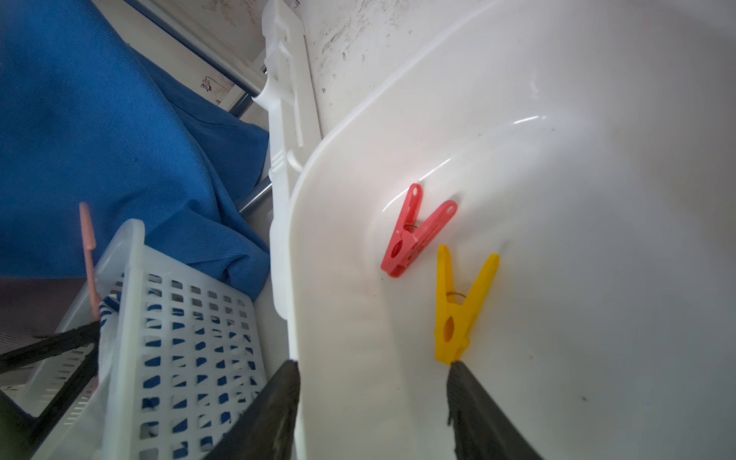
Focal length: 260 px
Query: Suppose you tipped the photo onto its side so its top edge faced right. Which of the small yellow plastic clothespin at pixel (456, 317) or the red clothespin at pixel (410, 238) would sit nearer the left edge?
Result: The small yellow plastic clothespin
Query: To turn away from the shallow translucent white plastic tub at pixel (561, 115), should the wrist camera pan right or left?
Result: Left
